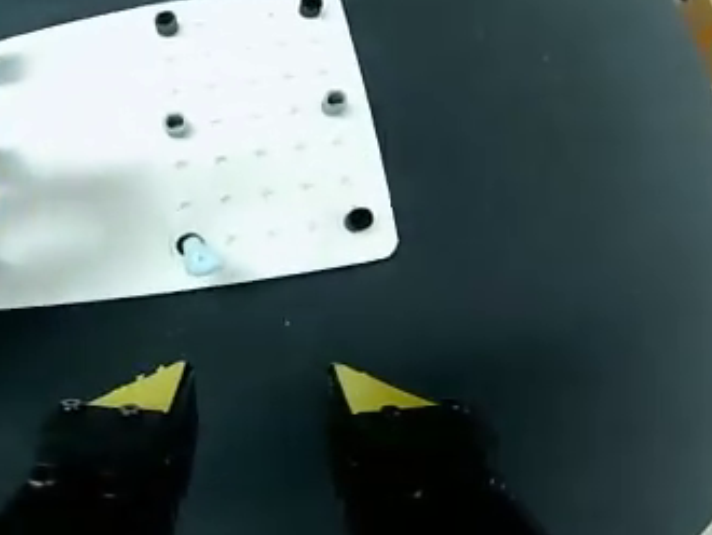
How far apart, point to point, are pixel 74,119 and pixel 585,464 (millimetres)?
377

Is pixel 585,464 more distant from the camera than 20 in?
No

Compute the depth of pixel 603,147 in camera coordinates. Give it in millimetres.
274

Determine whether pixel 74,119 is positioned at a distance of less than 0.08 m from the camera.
No

